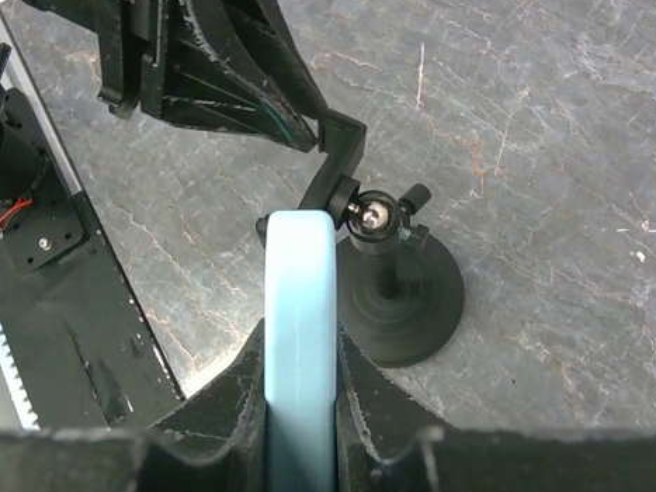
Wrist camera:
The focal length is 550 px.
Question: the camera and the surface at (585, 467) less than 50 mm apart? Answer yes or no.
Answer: yes

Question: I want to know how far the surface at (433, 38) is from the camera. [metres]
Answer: Around 0.500 m.

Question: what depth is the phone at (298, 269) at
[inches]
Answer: 3.8 in from the camera.

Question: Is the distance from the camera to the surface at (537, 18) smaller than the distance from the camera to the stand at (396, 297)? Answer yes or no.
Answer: no

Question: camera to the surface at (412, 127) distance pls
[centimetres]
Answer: Looks like 47.4 cm.

